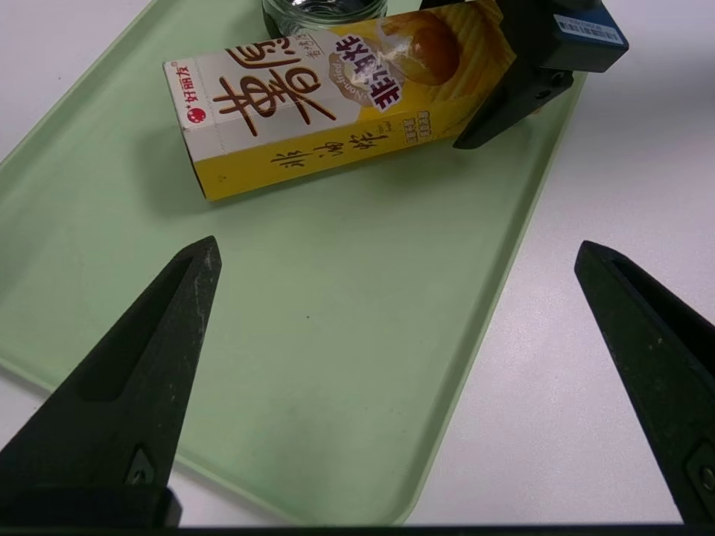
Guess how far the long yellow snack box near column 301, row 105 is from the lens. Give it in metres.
roughly 0.229 m
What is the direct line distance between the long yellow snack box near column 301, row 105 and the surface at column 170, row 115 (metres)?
roughly 0.103 m
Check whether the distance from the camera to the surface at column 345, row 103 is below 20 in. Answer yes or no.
yes
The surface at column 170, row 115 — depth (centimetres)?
roughly 28.6 cm
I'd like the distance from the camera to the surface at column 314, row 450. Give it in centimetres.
roughly 23.0 cm
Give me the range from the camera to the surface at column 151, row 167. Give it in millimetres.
roughly 273 mm
